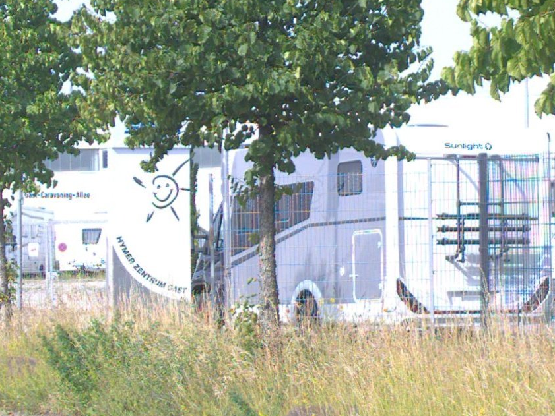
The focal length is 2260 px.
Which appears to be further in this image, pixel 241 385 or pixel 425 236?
pixel 425 236

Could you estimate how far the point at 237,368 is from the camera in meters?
16.9

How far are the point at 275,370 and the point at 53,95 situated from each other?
929cm

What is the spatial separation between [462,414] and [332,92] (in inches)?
191

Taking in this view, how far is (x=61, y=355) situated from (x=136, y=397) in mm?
3225

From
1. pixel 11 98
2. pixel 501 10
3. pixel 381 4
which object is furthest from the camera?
pixel 11 98

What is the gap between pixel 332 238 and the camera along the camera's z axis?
25797 mm

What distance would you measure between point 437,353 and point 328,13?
4.61 metres

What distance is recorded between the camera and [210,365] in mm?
16987

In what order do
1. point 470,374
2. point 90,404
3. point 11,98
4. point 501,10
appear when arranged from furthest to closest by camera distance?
point 11,98, point 90,404, point 470,374, point 501,10

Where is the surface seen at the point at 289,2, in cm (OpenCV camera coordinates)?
(9, -155, 1718)

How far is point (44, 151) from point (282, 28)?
8323 mm

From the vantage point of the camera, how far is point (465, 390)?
12.8 metres

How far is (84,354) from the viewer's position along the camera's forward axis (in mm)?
19018

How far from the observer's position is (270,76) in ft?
55.3

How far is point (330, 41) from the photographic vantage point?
1662 cm

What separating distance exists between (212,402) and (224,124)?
2224 millimetres

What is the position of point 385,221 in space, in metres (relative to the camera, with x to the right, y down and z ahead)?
(1.31, 0.17, 27.64)

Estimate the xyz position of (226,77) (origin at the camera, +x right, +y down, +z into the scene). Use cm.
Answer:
(-39, -99, 1733)

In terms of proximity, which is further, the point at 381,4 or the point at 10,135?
the point at 10,135

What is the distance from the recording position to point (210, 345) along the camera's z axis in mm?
17078

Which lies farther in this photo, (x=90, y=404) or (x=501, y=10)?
(x=90, y=404)

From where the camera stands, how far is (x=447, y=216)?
27.3 metres
